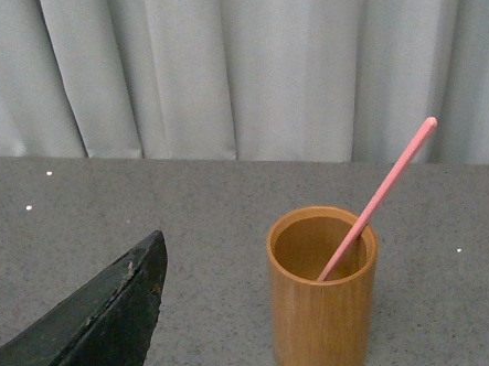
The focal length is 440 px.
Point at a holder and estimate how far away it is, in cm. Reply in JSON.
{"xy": [321, 315], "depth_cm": 30.3}
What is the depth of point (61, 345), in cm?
6.6
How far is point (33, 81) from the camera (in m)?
0.59
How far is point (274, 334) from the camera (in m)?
0.35
